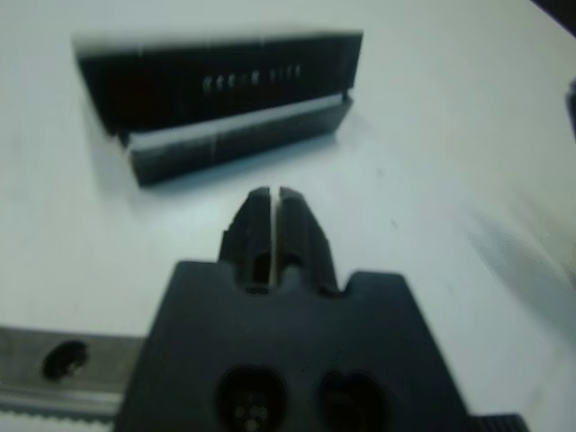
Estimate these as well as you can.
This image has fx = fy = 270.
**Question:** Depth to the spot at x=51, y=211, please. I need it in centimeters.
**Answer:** 9.7 centimeters

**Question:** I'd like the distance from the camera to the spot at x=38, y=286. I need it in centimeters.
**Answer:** 8.5 centimeters

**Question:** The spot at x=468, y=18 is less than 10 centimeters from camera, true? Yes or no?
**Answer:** no

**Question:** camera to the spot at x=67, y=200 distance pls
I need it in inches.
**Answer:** 3.9 inches

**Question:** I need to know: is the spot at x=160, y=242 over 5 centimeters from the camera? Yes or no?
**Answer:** yes

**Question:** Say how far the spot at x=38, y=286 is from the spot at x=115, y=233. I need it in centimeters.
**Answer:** 2.8 centimeters

